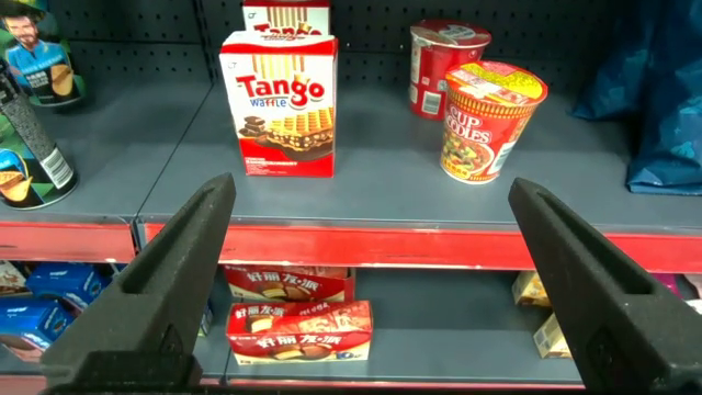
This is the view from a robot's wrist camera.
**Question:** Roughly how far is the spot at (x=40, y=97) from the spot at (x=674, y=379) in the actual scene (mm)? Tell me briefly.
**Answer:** Estimated: 586 mm.

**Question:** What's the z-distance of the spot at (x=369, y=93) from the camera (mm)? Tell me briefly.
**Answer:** About 545 mm.

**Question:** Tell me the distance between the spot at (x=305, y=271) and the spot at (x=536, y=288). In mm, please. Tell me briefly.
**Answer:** Just about 479 mm.

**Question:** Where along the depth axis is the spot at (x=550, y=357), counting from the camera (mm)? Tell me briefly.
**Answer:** Maybe 680 mm.

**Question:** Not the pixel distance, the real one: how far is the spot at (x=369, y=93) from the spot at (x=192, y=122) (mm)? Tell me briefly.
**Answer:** Looks like 255 mm.

